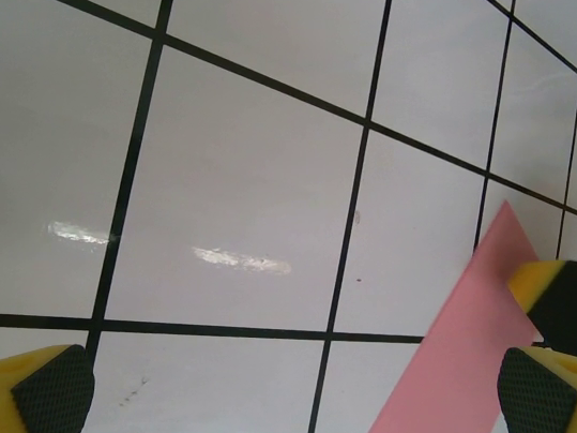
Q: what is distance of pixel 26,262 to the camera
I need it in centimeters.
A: ~12.8 cm
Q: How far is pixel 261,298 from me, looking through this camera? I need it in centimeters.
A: ~17.3 cm
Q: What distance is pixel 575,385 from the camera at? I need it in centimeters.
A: ~7.1 cm
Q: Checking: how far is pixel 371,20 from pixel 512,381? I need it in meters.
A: ~0.167 m
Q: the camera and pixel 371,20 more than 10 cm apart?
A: yes
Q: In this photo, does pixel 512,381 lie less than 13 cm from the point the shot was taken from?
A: yes
